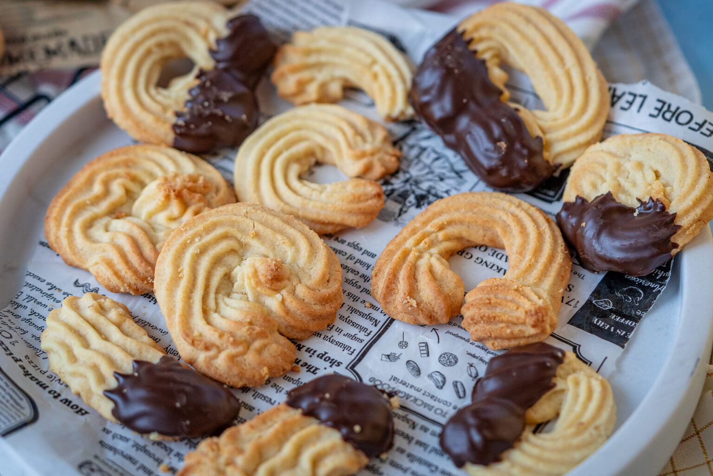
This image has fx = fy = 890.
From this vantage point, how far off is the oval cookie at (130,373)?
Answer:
26 cm
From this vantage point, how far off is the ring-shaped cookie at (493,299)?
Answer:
27 cm
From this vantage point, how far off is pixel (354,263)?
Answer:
30 cm
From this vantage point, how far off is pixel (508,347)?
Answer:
27 cm
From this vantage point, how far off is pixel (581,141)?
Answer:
31 cm
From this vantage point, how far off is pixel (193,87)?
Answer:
33 cm
